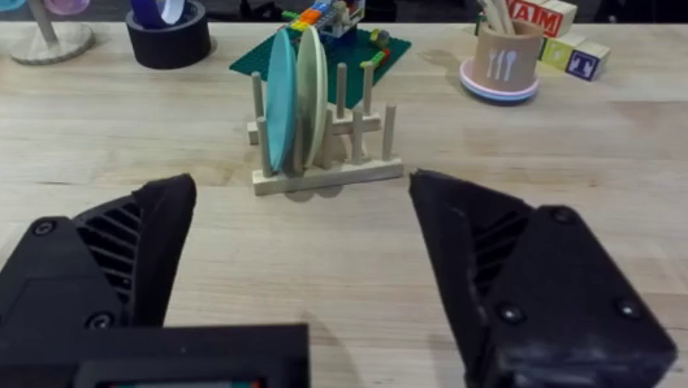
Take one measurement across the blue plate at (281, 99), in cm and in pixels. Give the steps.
True size ≈ 10.6 cm
Edges: (278, 170), (284, 29)
Size in pixels = √((284 - 278)² + (170 - 29)²) = 141 px
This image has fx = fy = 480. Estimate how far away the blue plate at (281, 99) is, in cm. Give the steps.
Depth = focal length · true size / size in pixels = 480 · 10.6 / 141 = 36.1 cm
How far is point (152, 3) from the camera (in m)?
0.510
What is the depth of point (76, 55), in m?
0.585
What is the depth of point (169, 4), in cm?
57.5
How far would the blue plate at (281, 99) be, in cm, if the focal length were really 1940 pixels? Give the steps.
Depth = focal length · true size / size in pixels = 1940 · 10.6 / 141 = 145.8 cm
